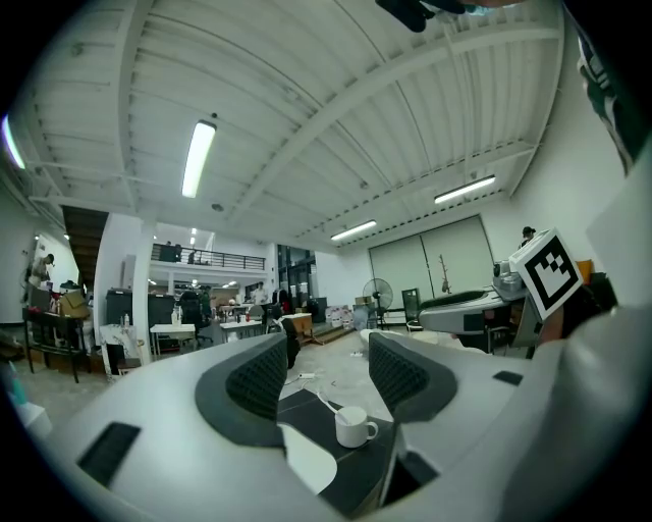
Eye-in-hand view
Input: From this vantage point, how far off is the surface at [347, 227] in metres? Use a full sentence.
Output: The surface at [347, 227] has a depth from the camera of 4.1 meters.
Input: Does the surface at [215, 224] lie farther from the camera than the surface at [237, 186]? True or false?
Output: True
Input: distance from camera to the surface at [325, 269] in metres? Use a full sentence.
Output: Measured from the camera, the surface at [325, 269] is 5.9 meters away.
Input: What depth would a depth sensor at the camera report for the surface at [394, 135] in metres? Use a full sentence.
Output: As far as I can tell, the surface at [394, 135] is 1.5 meters from the camera.
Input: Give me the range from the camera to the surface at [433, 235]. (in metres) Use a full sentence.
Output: From the lens, the surface at [433, 235] is about 4.0 meters away.
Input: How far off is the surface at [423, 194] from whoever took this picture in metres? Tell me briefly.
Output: The surface at [423, 194] sits 2.8 meters from the camera.
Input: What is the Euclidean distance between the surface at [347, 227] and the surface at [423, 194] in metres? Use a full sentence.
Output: The distance from the surface at [347, 227] to the surface at [423, 194] is 2.0 meters.
